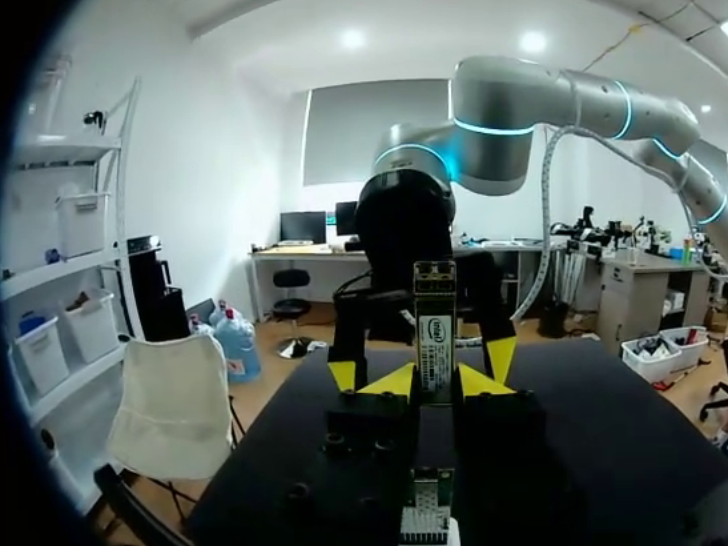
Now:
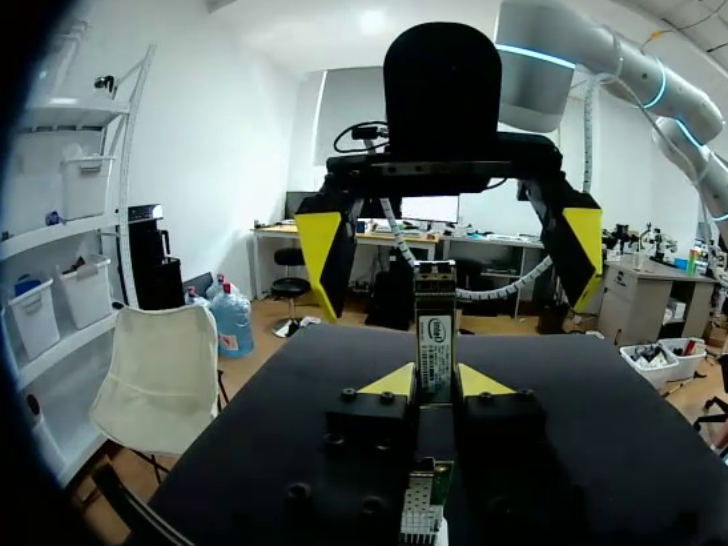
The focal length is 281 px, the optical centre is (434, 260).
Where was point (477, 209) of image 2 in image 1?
[470, 214]
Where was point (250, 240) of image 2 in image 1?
[249, 264]
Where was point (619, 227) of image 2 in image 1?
[612, 223]
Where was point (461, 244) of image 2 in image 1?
[457, 253]
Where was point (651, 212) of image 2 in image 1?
[643, 204]
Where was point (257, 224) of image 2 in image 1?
[254, 247]
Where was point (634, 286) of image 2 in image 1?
[630, 282]
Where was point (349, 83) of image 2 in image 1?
[334, 101]
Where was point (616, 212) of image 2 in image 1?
[608, 209]
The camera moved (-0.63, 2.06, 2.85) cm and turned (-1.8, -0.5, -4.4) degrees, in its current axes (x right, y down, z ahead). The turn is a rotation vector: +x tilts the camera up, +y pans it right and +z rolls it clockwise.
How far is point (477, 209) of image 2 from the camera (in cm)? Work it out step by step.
In image 1: (470, 214)
Lens distortion: small
With the camera's turn undone = (470, 214) rotated by (1.8, 0.5, 4.4) degrees = (476, 208)
Disparity in x = 476 − 477 = -1 px, too small to triangulate
Depth by eye ≈ 283.8 cm
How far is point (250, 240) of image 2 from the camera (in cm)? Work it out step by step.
In image 1: (249, 264)
Lens distortion: too large to triangulate
Depth by eye ≈ 235.9 cm
